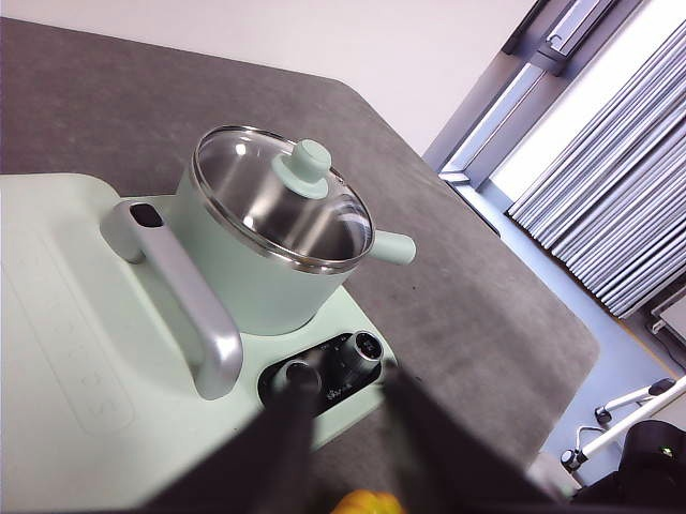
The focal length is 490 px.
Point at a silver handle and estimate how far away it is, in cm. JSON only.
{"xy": [132, 227], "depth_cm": 30.4}
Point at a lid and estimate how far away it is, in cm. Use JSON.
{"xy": [270, 187], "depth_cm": 36.7}
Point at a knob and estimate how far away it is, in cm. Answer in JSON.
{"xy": [360, 350], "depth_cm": 41.2}
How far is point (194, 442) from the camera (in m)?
0.27
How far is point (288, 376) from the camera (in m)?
0.35
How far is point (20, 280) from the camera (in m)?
0.28
